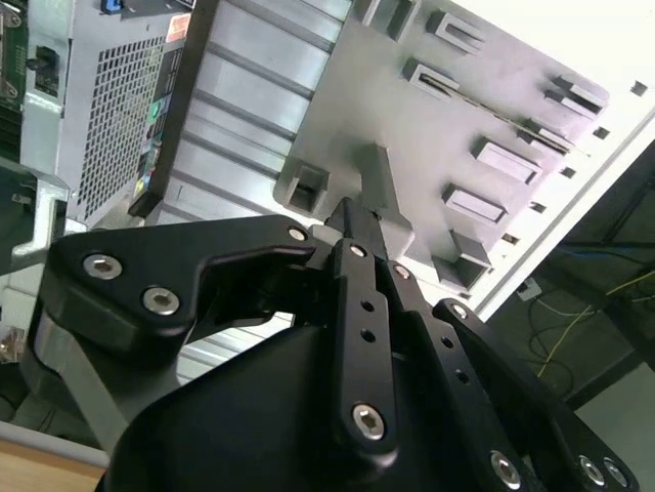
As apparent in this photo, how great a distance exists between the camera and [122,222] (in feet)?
1.07

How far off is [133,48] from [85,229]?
0.11 metres

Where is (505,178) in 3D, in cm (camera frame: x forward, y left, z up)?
(35.9, -15.9, 5.7)

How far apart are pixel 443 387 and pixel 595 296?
1.60 m

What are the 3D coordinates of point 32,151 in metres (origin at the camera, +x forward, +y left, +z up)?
(0.190, 0.140, 0.044)

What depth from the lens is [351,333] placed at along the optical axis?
0.273ft

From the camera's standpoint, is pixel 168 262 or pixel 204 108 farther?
pixel 204 108

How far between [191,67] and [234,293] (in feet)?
0.87

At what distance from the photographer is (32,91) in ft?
0.58

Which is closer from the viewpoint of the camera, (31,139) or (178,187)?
(31,139)

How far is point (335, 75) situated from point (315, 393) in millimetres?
294

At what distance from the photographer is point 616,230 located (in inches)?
49.93

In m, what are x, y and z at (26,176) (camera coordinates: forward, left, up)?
(0.353, 0.264, 0.058)

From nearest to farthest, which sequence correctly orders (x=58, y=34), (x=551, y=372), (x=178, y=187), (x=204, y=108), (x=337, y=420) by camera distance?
(x=337, y=420) → (x=58, y=34) → (x=204, y=108) → (x=178, y=187) → (x=551, y=372)

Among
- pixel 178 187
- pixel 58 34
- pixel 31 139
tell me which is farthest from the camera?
pixel 178 187

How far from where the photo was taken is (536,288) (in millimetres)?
1405

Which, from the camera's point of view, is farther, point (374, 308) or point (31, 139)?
point (31, 139)

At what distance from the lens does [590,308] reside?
4.751 feet

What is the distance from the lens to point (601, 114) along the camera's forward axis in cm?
30.5

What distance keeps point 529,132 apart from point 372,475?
0.32m

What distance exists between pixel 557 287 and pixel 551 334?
0.829 feet

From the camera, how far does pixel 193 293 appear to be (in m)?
0.08

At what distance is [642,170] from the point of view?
45.83 inches
